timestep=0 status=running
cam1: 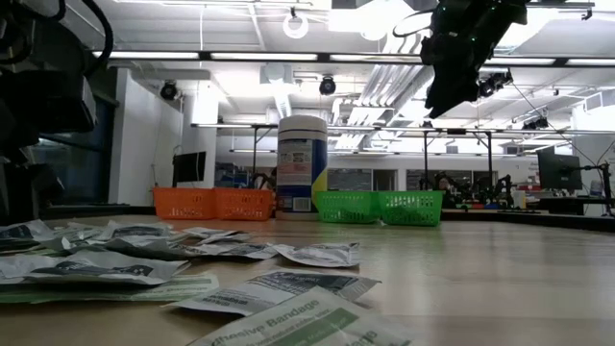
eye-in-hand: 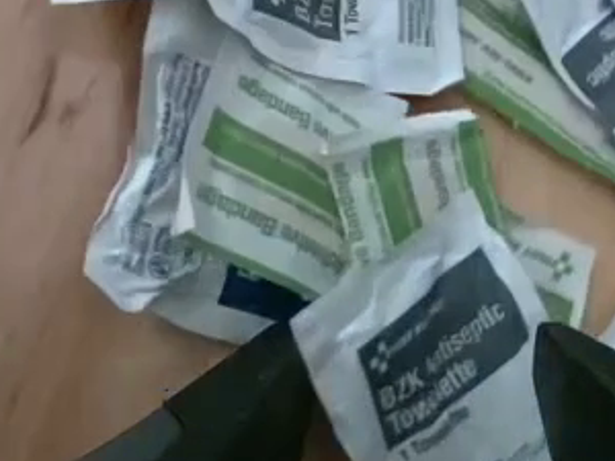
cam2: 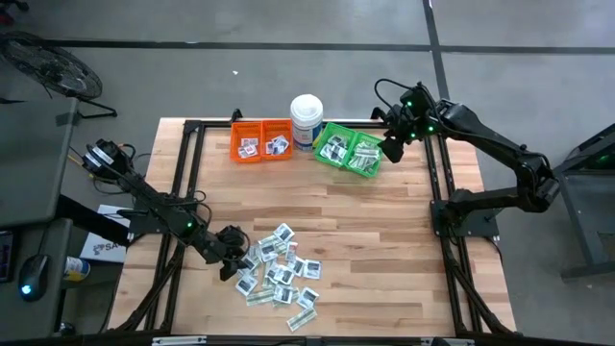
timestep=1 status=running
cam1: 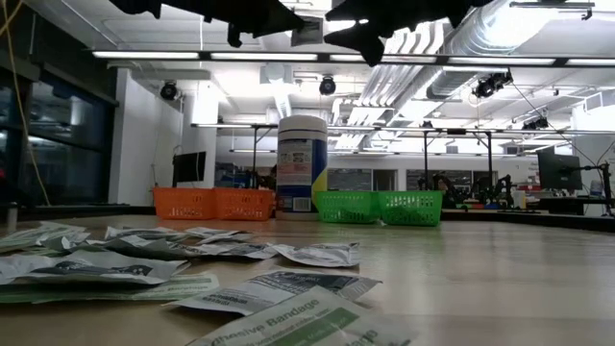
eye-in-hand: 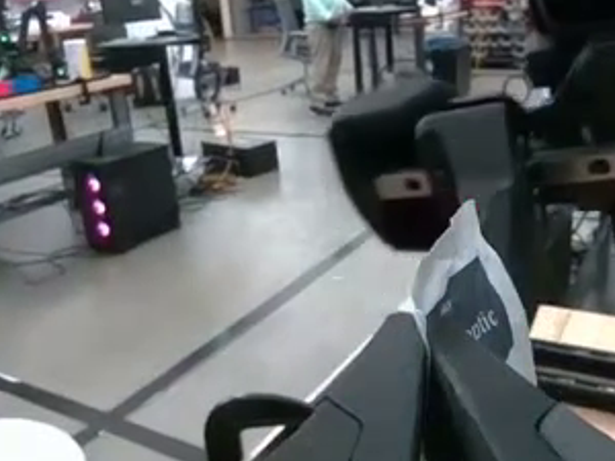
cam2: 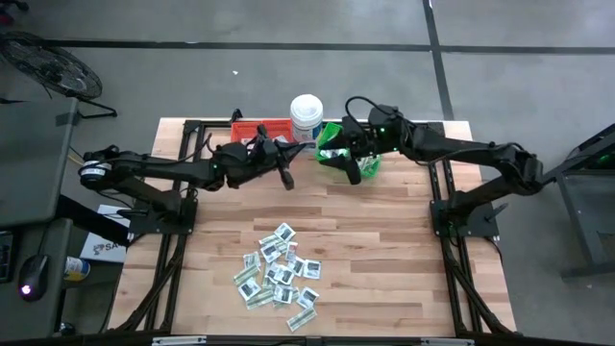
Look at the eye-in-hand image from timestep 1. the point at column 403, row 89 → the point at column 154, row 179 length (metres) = 3.578
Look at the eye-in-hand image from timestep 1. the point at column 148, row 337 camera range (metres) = 2.688
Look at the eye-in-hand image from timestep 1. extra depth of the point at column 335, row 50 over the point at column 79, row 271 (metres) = 2.071
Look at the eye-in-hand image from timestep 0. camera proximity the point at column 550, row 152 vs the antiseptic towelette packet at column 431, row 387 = antiseptic towelette packet at column 431, row 387
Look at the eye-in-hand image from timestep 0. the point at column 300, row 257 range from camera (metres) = 0.106
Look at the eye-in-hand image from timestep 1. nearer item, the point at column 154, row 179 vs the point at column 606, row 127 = point at column 606, row 127
